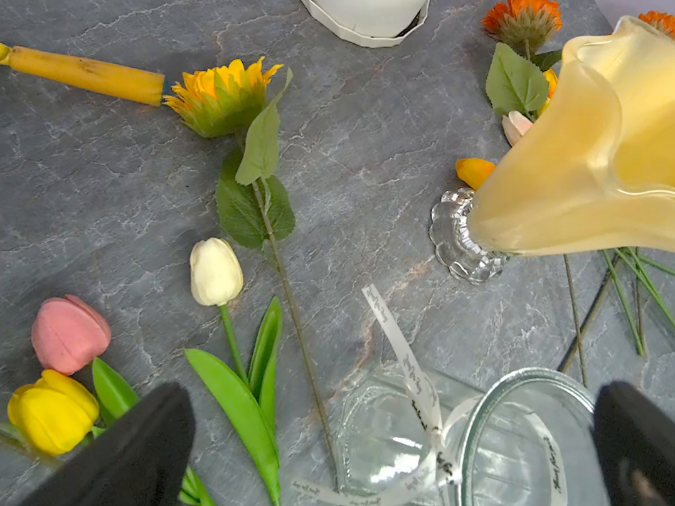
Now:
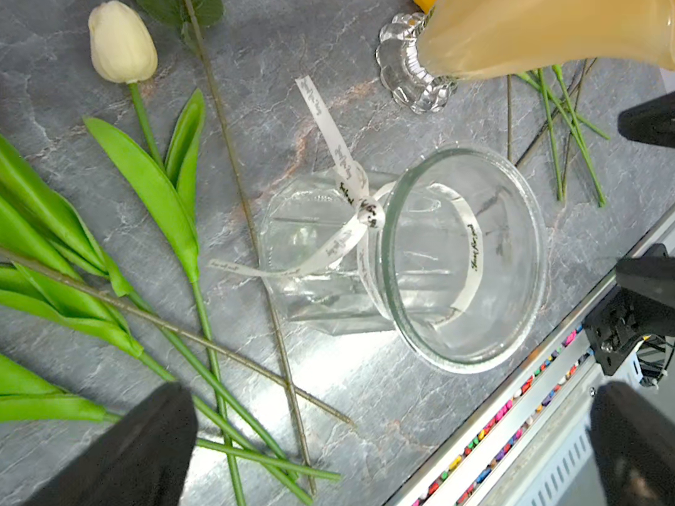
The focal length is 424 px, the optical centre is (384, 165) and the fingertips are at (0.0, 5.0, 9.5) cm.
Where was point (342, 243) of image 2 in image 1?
[421, 481]
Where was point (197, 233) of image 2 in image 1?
[277, 445]
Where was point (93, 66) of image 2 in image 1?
[192, 295]
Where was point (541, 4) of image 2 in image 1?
[579, 209]
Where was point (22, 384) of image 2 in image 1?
out of view
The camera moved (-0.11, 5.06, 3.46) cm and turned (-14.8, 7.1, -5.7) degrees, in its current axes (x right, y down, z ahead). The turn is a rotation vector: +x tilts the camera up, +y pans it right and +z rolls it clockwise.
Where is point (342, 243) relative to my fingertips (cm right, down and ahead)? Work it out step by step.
Match in image 1: (421, 481)
Lens distortion: small, but non-square pixels can throw off triangulation
Estimated depth ~ 19.5 cm
Right of the camera ~ -1.9 cm
Down from the camera ~ 3.4 cm
Offset = (right, down, depth) - fingertips = (-1.9, 3.4, 19.5) - (0.0, 5.0, 9.5) = (-1.9, -1.6, 10.0) cm
Between the fingers? no
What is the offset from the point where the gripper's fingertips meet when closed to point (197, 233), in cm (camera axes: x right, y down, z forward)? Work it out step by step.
Match in image 1: (277, 445)
Lens distortion: small, but non-square pixels can throw off triangulation
Estimated depth ~ 27.8 cm
Right of the camera ~ -12.3 cm
Down from the camera ~ 4.2 cm
Offset = (right, down, depth) - fingertips = (-12.3, 4.2, 27.8) - (0.0, 5.0, 9.5) = (-12.3, -0.8, 18.3) cm
Between the fingers? no
